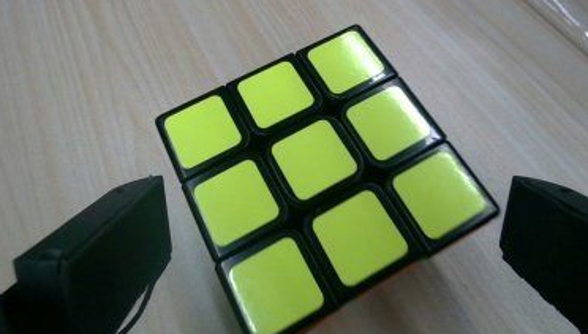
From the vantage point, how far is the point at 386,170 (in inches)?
2.82

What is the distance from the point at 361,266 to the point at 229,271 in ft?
0.083

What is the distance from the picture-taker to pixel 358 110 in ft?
0.252

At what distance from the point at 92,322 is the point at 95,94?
0.124 metres

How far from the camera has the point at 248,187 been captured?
72 millimetres

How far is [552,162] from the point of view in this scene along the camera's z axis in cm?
12.6

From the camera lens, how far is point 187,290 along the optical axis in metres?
0.121

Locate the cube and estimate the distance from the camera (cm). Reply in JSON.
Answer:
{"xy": [323, 176], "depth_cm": 7.2}

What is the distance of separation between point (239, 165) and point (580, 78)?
0.492 feet

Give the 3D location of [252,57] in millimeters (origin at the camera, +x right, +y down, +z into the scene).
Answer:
(-19, -49, 155)

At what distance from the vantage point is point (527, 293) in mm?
112

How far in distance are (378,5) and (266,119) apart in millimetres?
115

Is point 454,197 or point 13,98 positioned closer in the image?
point 454,197

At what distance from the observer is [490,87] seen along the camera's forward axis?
0.458 feet

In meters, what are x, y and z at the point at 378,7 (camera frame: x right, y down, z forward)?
(0.040, -0.075, 0.160)

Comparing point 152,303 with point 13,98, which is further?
point 13,98

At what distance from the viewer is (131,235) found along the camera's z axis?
71mm

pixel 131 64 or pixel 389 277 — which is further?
pixel 131 64
